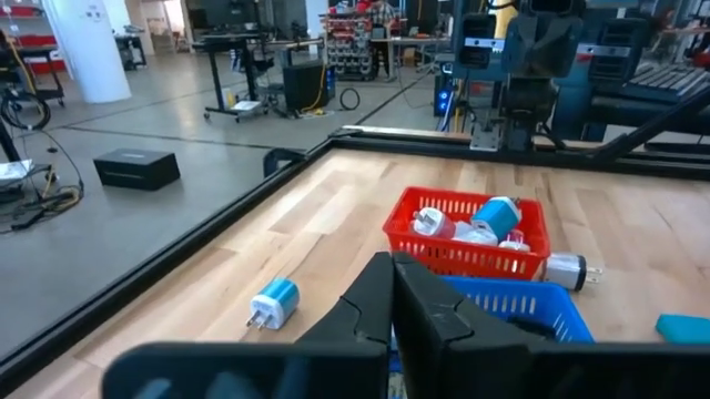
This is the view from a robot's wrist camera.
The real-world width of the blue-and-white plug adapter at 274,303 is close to 4.8cm.
